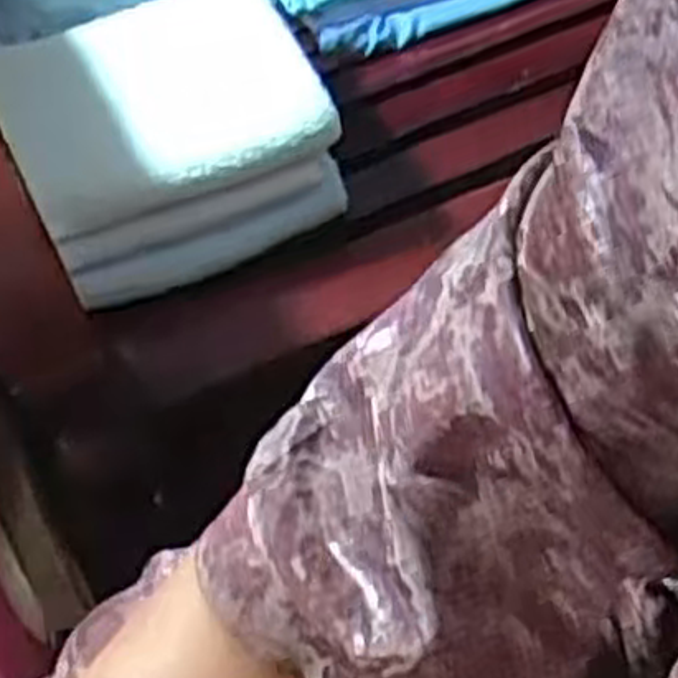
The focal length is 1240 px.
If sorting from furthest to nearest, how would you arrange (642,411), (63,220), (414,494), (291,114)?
(291,114), (63,220), (414,494), (642,411)

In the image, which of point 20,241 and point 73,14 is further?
point 73,14

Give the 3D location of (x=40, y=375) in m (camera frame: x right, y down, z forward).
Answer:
(-0.139, 0.017, 0.579)

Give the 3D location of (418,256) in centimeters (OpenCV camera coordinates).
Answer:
(4.8, -5.0, 74.9)

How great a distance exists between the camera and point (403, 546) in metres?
0.32

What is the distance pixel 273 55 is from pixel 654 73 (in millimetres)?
673

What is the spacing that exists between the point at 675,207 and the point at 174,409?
0.48 m

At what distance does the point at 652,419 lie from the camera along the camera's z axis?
11.24 inches

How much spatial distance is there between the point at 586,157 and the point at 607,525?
0.09m

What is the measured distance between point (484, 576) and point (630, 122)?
12.8cm

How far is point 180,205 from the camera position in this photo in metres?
0.70

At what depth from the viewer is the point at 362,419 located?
340 millimetres

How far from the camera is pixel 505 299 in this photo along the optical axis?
0.973 ft

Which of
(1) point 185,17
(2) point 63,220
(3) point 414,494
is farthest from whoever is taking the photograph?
(1) point 185,17

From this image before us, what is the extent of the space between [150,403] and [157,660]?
338 mm

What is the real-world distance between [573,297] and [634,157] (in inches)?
1.43

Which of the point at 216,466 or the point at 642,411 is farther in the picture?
the point at 216,466

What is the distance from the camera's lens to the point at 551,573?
1.051 feet

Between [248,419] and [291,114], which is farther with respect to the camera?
[291,114]

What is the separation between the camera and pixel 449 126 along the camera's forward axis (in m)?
0.80

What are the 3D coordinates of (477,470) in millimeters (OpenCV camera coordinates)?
(35, 33, 310)

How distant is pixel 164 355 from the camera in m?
0.71

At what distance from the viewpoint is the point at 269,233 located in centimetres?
72.5
